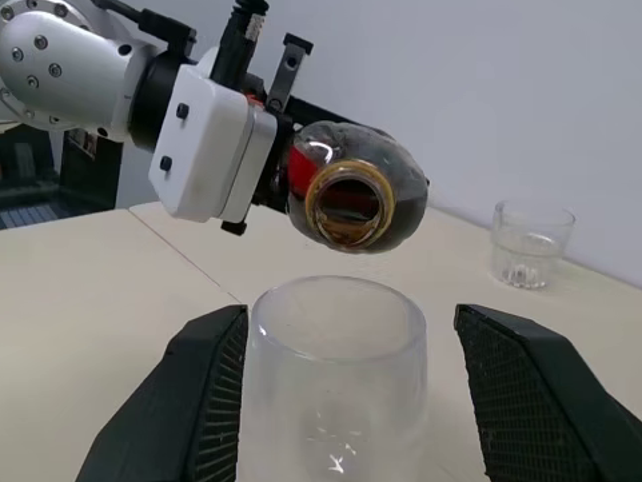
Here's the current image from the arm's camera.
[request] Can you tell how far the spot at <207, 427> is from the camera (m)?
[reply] 0.065
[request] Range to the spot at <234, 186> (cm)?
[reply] 19.9
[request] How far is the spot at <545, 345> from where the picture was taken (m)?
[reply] 0.078
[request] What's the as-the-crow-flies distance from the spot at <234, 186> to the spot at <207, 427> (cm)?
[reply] 14.2
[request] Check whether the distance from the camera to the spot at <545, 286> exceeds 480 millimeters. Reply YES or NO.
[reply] YES
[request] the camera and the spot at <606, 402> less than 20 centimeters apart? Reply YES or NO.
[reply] YES
